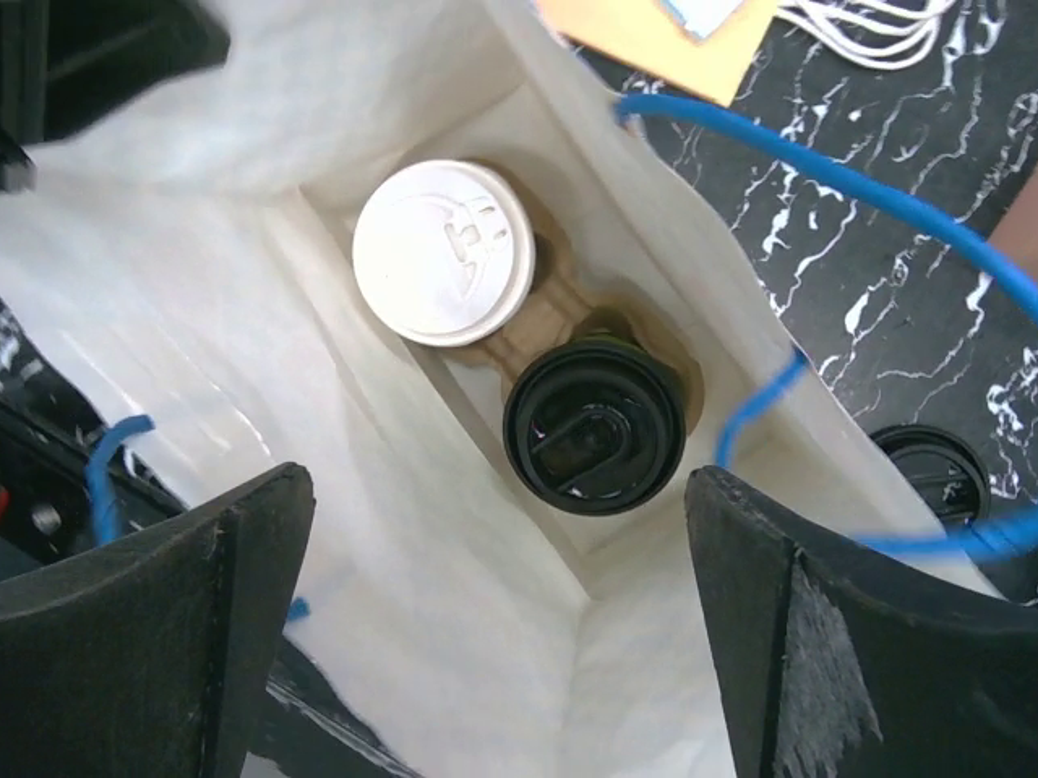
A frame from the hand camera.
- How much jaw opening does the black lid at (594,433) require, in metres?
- 0.086 metres.
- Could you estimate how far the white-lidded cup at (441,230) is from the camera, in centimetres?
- 34.2 centimetres.
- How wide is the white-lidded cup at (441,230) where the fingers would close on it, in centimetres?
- 8.9 centimetres.
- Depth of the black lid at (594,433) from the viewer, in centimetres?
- 33.9 centimetres.
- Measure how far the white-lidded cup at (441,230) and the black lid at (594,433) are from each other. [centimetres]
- 12.3 centimetres.
